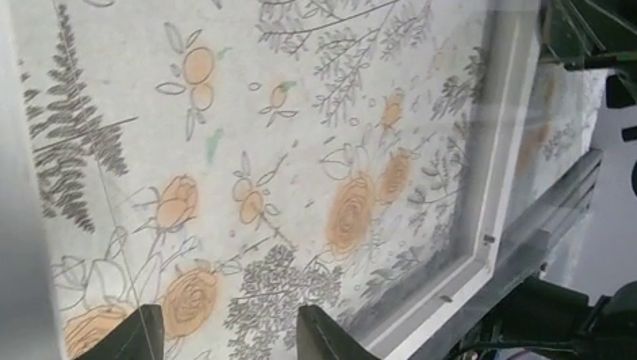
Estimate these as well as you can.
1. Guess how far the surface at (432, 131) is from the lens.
338 mm
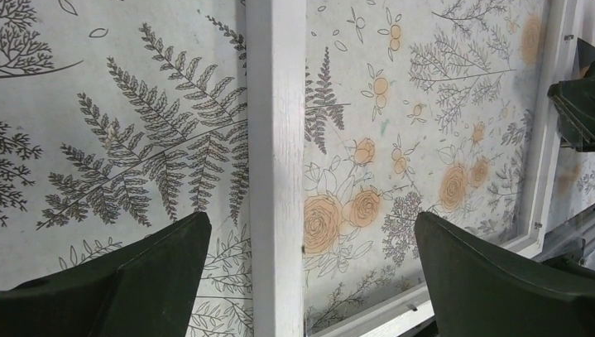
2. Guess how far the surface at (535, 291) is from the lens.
65 mm
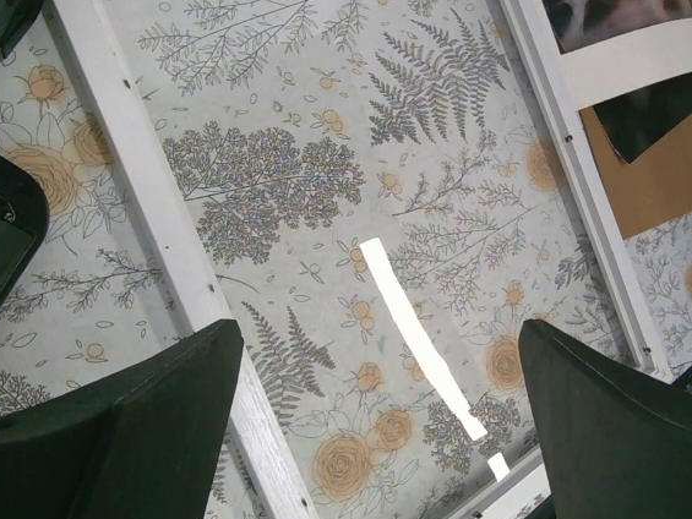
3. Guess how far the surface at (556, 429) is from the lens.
114 mm
